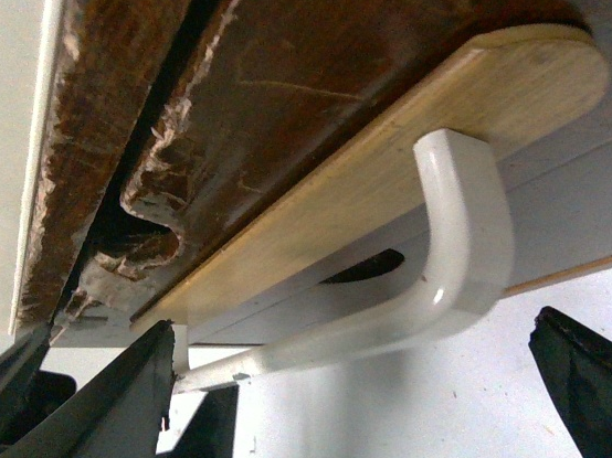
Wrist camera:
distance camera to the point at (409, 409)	273 millimetres.
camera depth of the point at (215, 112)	67 millimetres.
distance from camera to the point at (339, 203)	91 millimetres.
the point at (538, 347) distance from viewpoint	100 millimetres.
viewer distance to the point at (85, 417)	69 millimetres.
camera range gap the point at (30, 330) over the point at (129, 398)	112 millimetres.
